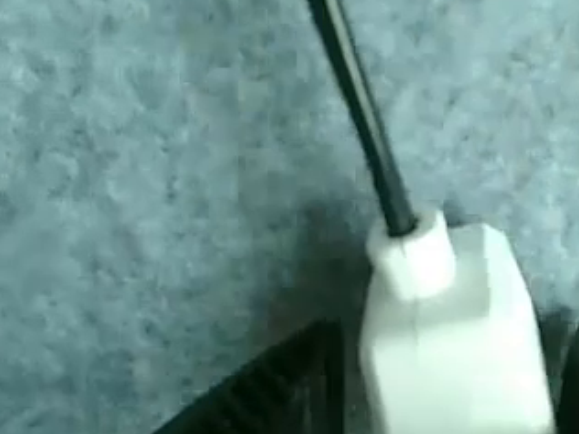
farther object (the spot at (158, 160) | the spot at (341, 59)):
the spot at (158, 160)
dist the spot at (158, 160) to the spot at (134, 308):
2.3 cm
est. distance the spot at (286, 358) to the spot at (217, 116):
3.4 cm
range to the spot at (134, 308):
12.6 cm
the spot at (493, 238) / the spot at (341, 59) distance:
3.3 cm
